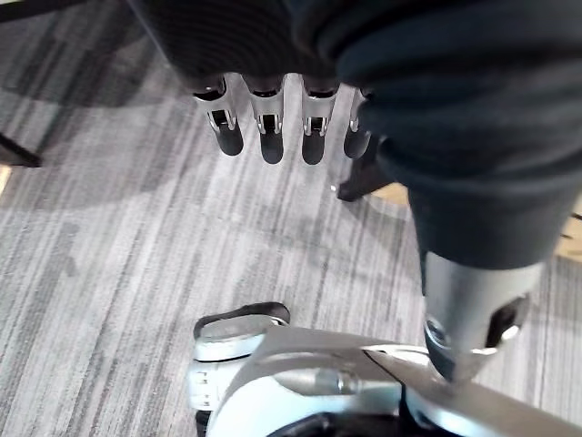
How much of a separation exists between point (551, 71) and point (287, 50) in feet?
0.195

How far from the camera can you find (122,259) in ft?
1.737

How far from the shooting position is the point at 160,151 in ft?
1.886

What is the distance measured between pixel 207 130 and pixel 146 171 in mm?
153

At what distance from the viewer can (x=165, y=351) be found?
1.703 feet

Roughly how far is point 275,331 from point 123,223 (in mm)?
501

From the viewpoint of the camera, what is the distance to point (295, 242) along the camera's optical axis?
581 millimetres

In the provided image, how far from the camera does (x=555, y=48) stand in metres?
0.041

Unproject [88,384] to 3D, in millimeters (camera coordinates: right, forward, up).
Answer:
(-375, 491, -281)

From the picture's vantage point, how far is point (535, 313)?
72.3cm

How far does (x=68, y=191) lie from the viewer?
1.734 ft

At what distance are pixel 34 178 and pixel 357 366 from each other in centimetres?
67.9

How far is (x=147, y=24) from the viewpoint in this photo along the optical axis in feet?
0.241

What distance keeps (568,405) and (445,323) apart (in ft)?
3.328

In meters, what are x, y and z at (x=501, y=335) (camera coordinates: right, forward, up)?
(0.059, 0.081, -0.032)

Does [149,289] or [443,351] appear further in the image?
[149,289]

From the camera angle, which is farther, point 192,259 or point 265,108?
point 192,259

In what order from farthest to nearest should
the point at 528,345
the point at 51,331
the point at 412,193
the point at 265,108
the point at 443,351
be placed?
the point at 528,345
the point at 51,331
the point at 265,108
the point at 443,351
the point at 412,193

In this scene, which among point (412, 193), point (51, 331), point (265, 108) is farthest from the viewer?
point (51, 331)

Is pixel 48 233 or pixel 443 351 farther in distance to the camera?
pixel 48 233

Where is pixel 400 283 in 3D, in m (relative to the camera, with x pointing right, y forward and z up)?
(0.230, 0.624, -0.128)

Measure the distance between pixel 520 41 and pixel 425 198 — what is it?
3.1 centimetres

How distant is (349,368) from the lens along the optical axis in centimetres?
11.5
